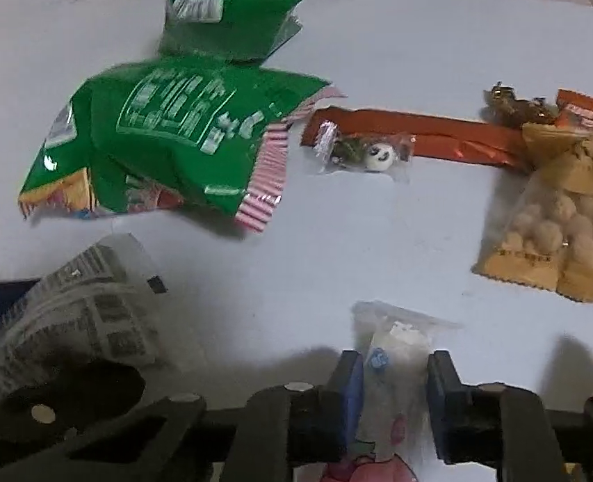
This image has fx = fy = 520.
Q1. What's the depth of pixel 257,27 in this frame? In inches, please. Answer in a sentence.
A1. The camera is separated from pixel 257,27 by 11.7 inches.

Q2. How far off is pixel 443,7 from whoever took this picture? In inches, please. Answer in a sentence.
A2. The picture puts pixel 443,7 at a depth of 15.8 inches.

Q3. Find the distance between pixel 249,454 and the camera. In inches, please. Answer in a sentence.
A3. Seen from the camera, pixel 249,454 lies at a depth of 2.9 inches.

Q4. depth of pixel 177,50
In inches, please. Answer in a sentence.
A4. Relative to the camera, pixel 177,50 sits at a depth of 13.3 inches.

